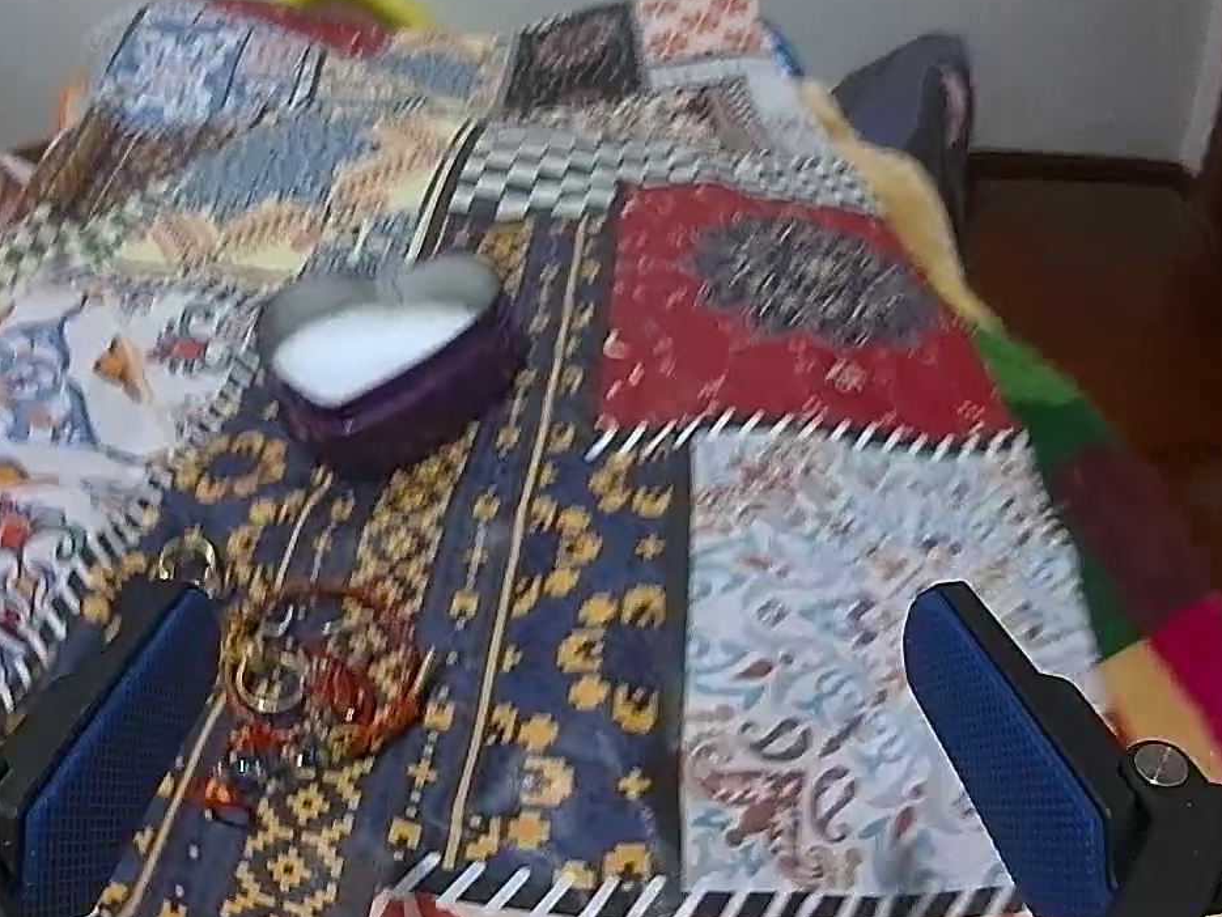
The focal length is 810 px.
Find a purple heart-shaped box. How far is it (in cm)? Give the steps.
Position in the image: (419, 370)
Opposite edges: (279, 402), (510, 314)
Apparent size = sqrt((510 - 279)**2 + (402 - 314)**2) = 247 px
Real size ~ 8.7 cm
Depth = focal length * real size / apparent size = 810 * 8.7 / 247 = 28.5 cm
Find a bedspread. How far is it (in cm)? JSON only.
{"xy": [673, 837], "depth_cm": 15.7}
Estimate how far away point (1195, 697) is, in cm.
17.2
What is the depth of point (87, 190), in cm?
57.6
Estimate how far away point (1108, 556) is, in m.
0.212
